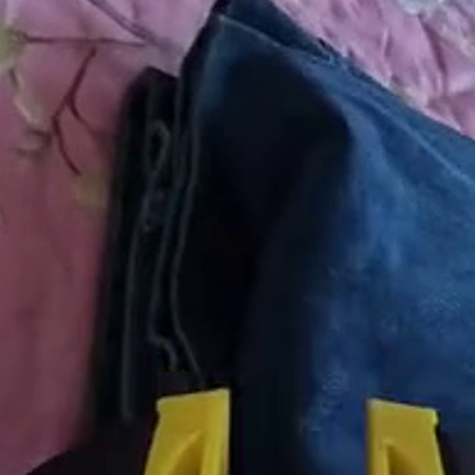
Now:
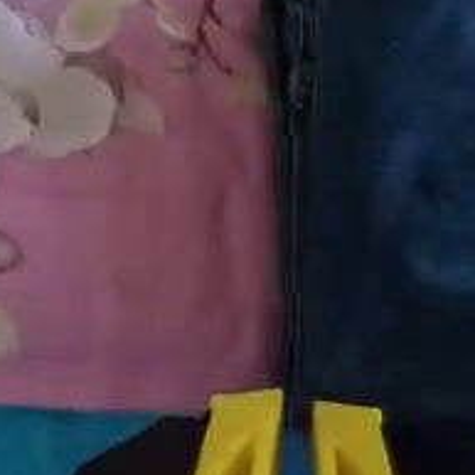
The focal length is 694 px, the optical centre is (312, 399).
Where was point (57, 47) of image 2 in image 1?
out of view
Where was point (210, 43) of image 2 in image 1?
[63, 136]
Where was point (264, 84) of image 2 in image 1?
[108, 193]
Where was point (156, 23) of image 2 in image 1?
[14, 103]
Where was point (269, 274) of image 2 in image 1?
[72, 390]
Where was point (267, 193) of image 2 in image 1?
[85, 306]
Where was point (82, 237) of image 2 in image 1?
out of view
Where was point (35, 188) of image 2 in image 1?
out of view
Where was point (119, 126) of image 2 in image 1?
out of view
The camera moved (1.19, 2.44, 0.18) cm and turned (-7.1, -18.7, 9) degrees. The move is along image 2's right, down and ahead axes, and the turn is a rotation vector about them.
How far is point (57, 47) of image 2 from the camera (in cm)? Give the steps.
Match in image 1: out of view, so can't triangulate
Depth ≈ 30.3 cm
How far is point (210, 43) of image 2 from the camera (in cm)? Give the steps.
Match in image 1: (63, 136)
Lens distortion: too large to triangulate
Depth ≈ 33.5 cm
